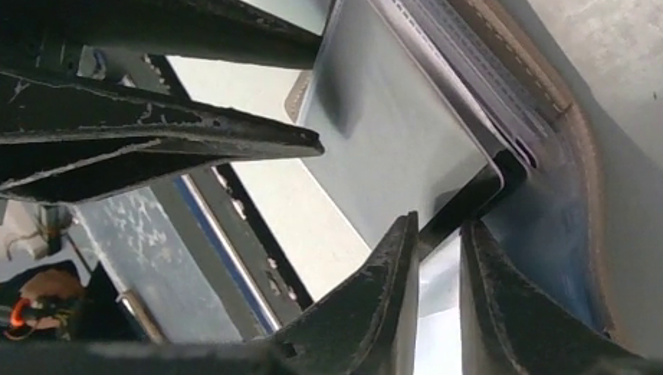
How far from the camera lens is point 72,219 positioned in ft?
2.591

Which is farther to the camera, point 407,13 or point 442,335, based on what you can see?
point 442,335

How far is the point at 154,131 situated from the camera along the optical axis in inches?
5.80

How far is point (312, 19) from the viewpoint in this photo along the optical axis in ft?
0.587

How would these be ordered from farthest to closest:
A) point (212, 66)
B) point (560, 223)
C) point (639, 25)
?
point (212, 66)
point (560, 223)
point (639, 25)

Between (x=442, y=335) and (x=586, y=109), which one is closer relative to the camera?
(x=586, y=109)

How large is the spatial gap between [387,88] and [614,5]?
0.057 meters

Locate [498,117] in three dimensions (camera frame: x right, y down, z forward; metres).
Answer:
(0.033, -0.014, 0.119)

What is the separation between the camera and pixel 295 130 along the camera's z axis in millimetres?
162

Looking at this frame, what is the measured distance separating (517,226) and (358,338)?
64mm

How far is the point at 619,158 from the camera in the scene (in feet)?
0.372

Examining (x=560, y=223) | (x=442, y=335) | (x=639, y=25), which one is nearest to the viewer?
(x=639, y=25)

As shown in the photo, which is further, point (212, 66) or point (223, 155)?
point (212, 66)

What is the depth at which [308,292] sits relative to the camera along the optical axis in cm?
29.6

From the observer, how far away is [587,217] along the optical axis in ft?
0.384

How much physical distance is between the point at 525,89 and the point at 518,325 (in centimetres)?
5.5

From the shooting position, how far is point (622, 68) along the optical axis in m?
0.104

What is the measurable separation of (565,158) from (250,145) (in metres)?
0.078

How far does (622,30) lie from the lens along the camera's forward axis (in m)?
0.100

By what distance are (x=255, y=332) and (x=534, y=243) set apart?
0.889 feet

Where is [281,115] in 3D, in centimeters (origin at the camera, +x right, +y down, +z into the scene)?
(-1.7, -2.6, 22.6)

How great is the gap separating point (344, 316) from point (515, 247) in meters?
0.060

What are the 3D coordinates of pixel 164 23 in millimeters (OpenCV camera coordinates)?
(-39, -40, 157)
